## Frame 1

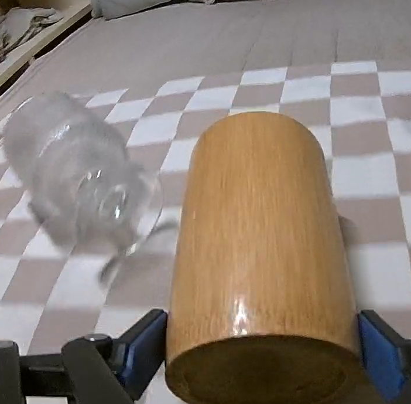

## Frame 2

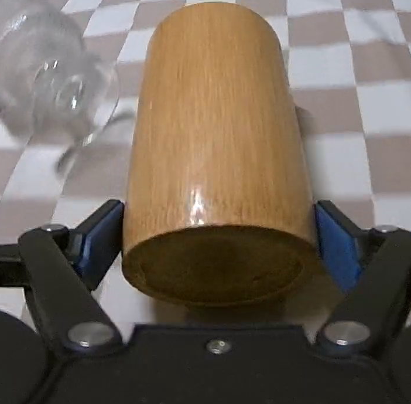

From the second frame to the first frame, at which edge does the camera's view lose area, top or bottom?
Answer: Bottom
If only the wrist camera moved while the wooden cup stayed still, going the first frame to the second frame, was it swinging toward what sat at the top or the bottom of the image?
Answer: The bottom
